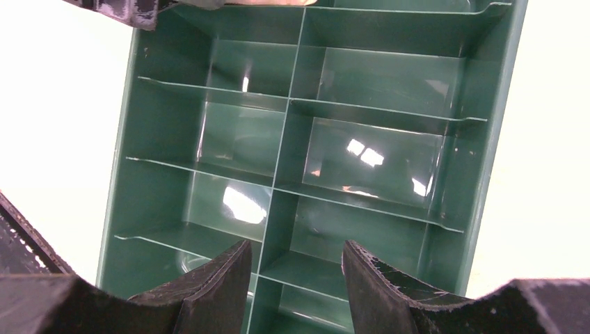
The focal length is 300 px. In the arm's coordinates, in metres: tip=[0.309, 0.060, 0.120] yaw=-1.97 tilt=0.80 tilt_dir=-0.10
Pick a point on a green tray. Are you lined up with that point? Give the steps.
Green tray: pixel (259, 170)
Where the gripper would land if lowered vertically: (334, 216)
Offset right in the picture ≈ -0.070 m
Offset up in the picture ≈ 0.039 m
Picture right, in the arm's axes = (cos(yaw), sin(yaw)) = (cos(-1.97), sin(-1.97)) = (-0.389, -0.921)
Picture up, in the arm's axes = (-sin(yaw), cos(yaw)) = (0.921, -0.389)
Move = offset right × picture right + offset up × picture up = -0.070 × (-0.389, -0.921) + 0.039 × (0.921, -0.389) = (0.063, 0.049) m
New position = tip + move = (0.309, 0.060) + (0.063, 0.049) = (0.372, 0.109) m
Length of the move = √(0.063² + 0.049²) = 0.080 m
Lined up (within 0.02 m)? 0.080 ≥ 0.02, so no
